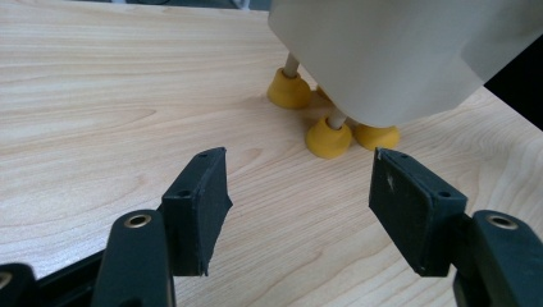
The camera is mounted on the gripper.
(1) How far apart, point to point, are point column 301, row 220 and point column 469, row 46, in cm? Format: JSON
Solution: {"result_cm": 14.5}
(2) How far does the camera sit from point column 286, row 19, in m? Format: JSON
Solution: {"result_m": 0.201}
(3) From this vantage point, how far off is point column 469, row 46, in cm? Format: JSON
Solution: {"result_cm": 14.5}
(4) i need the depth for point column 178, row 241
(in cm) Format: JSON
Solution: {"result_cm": 6.7}
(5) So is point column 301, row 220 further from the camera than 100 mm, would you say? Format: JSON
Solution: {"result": true}
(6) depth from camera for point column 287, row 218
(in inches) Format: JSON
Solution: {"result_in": 7.9}
